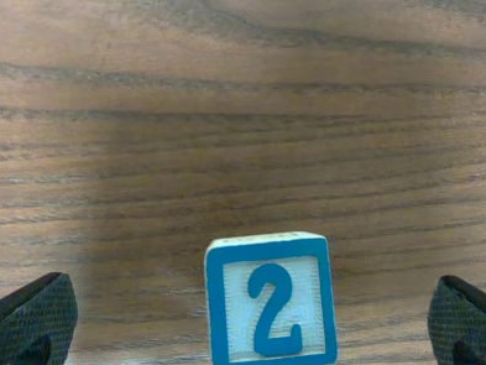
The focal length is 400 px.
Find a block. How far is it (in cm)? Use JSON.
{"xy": [268, 288], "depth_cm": 9.5}
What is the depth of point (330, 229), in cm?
12.8
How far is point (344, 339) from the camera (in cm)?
12.3
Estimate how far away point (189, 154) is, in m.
0.130
